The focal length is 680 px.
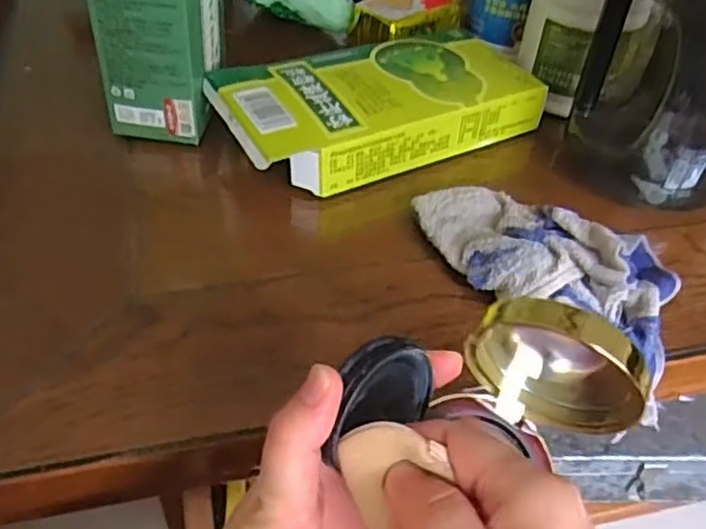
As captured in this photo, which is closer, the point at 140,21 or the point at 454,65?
the point at 140,21

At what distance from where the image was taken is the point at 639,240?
0.44 m

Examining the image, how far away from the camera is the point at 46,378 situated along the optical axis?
0.36 metres

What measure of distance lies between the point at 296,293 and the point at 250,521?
0.622ft

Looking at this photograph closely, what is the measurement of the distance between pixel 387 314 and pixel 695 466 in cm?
42.4

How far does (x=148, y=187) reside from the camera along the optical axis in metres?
0.49

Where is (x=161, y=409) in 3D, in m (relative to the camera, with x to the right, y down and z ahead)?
(-0.097, 0.073, 0.344)

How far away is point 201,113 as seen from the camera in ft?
1.64

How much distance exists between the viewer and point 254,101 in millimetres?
468

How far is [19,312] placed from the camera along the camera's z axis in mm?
380

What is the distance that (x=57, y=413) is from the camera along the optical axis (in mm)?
348

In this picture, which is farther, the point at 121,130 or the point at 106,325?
the point at 121,130

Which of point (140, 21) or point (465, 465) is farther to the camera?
point (140, 21)

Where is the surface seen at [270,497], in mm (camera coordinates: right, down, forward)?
(-29, 82, 239)

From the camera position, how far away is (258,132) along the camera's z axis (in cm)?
44.9

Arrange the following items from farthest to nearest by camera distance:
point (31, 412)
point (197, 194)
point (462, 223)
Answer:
point (197, 194), point (462, 223), point (31, 412)

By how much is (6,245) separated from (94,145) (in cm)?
12.0

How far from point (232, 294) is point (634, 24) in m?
0.37

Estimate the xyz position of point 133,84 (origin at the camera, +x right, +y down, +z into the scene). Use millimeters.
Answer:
(-152, -125, 472)

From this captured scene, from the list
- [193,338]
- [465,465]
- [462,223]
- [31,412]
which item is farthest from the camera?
[462,223]

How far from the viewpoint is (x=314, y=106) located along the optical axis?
46.9cm

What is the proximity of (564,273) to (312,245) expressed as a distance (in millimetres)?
167

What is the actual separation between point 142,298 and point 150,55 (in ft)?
0.56
